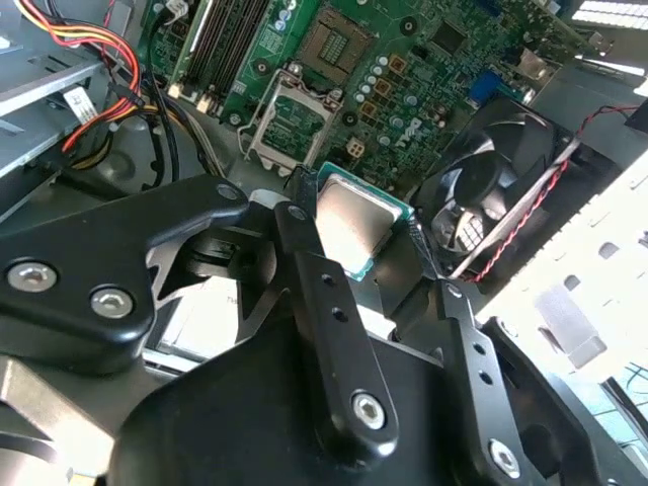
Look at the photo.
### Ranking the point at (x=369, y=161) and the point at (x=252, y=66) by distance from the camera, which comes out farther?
The point at (x=369, y=161)

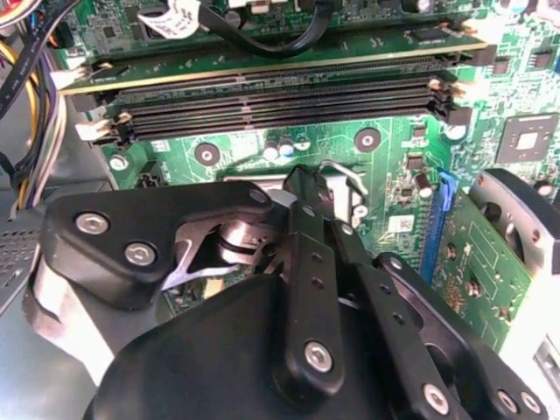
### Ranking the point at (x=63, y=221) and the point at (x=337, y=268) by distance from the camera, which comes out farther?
The point at (x=337, y=268)

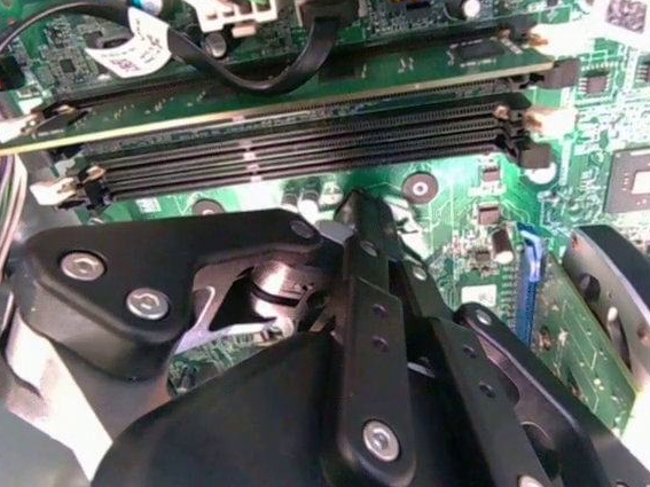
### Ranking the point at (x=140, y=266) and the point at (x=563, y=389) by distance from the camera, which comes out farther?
The point at (x=563, y=389)

